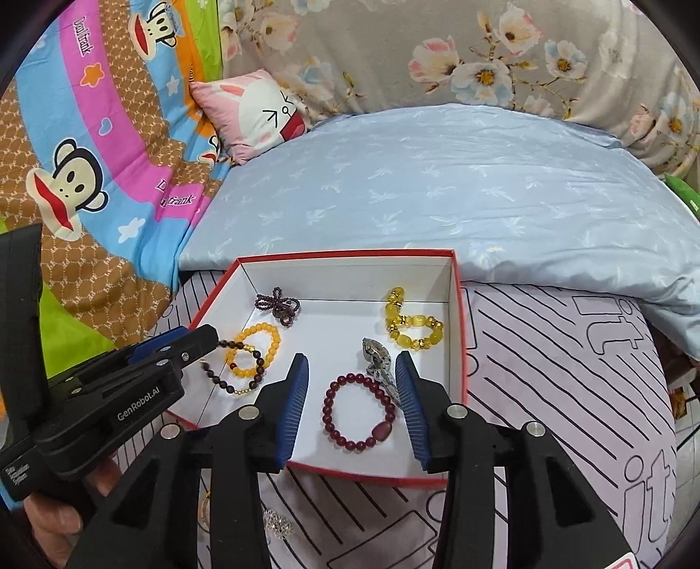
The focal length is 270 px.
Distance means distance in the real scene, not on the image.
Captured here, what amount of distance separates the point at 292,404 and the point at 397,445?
0.124 m

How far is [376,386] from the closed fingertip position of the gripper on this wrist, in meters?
0.092

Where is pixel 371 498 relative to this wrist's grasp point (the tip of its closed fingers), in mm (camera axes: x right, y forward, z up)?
(13, 21, -106)

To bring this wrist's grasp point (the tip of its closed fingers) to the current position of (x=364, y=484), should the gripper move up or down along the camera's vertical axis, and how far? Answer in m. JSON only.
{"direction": "down", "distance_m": 0.099}

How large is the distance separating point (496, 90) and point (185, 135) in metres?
0.995

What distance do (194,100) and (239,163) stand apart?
0.297 m

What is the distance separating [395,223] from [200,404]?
0.974ft

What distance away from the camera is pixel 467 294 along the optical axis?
10.32 inches

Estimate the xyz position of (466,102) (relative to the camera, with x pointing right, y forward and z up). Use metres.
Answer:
(0.401, 0.710, 0.673)

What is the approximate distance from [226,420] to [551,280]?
0.981 ft

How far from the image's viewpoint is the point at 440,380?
207 mm

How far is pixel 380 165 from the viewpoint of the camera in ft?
1.531

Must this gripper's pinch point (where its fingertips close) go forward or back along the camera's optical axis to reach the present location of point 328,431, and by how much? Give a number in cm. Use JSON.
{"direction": "forward", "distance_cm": 6.2}

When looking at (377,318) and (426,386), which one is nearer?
(426,386)

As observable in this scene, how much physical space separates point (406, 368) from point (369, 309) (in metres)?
0.171

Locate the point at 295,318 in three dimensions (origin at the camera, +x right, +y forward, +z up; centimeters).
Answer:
(-6.0, 28.7, -2.6)

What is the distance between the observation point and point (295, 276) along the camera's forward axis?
0.283 metres

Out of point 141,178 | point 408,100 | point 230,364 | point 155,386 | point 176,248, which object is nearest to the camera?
point 155,386

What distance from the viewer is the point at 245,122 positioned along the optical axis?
26.23 inches

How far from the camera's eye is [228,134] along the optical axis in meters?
0.668

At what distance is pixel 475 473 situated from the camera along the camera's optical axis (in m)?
0.051

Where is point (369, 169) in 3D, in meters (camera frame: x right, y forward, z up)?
(0.033, 0.459, 0.228)

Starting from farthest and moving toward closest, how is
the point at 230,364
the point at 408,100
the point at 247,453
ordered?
1. the point at 408,100
2. the point at 230,364
3. the point at 247,453

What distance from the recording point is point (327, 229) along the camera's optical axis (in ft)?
1.111

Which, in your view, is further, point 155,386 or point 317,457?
point 317,457

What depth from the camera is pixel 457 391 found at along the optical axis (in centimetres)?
14.9
